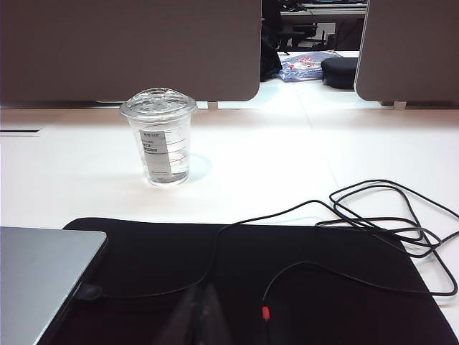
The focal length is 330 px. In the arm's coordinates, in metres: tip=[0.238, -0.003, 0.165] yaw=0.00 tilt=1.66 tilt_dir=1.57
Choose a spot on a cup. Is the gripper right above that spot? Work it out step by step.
Cup: pixel (158, 113)
Where the gripper would land: below the picture
Offset right in the picture ≈ -0.089 m
Offset up in the picture ≈ 0.318 m
Picture right, in the arm's axes = (cos(yaw), sin(yaw)) = (cos(0.00), sin(0.00)) = (1.000, 0.000)
Picture up, in the arm's axes = (-sin(yaw), cos(yaw)) = (0.000, 1.000)
Move = offset right × picture right + offset up × picture up = -0.089 × (1.000, 0.000) + 0.318 × (0.000, 1.000) = (-0.089, 0.318) m
Goal = tip + move = (0.238, -0.003) + (-0.089, 0.318) = (0.149, 0.315) m
Length of the move = √((-0.089)² + 0.318²) = 0.330 m
Lined up (within 0.02 m)? 0.330 ≥ 0.02, so no
